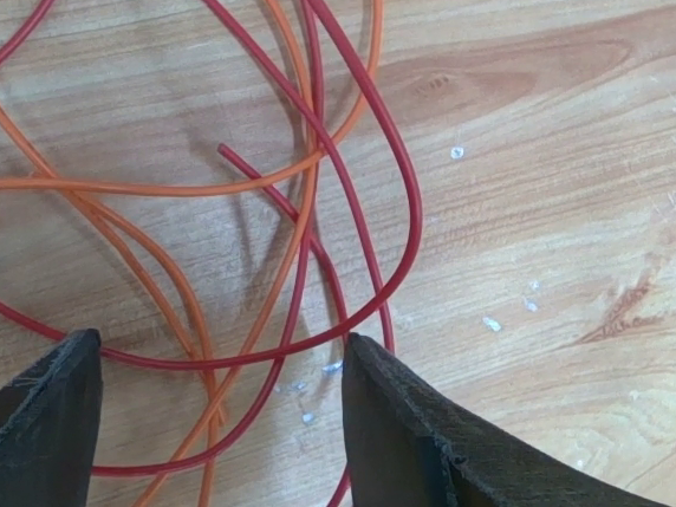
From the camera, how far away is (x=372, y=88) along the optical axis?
167 millimetres

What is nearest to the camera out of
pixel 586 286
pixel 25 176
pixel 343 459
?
pixel 25 176

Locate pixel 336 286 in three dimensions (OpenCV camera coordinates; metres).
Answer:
(-0.001, 0.007, 0.167)

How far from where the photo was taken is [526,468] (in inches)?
3.50

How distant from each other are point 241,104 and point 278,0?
23 millimetres

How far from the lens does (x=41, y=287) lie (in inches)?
5.65

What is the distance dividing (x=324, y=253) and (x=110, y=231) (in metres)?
0.047

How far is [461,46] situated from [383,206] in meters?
0.040

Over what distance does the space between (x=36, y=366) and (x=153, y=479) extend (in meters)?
0.048

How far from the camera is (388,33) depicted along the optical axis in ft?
0.556

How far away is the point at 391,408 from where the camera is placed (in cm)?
10.9

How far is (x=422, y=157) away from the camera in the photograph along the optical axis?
17.4 centimetres

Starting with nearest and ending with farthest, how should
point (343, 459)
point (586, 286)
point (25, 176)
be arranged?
point (25, 176)
point (343, 459)
point (586, 286)

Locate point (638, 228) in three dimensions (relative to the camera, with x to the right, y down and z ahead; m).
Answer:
(0.072, -0.006, 0.198)

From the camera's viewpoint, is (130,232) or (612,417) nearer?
(130,232)

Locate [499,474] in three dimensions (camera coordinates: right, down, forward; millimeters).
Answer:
(17, 24, 86)

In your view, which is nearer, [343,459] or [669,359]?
[343,459]

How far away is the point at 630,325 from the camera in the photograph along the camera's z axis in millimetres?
199

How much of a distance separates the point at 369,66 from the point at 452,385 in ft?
0.243

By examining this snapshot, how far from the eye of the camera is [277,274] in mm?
163

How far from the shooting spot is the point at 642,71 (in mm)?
196

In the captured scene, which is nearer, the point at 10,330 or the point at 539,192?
the point at 10,330

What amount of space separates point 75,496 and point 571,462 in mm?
125
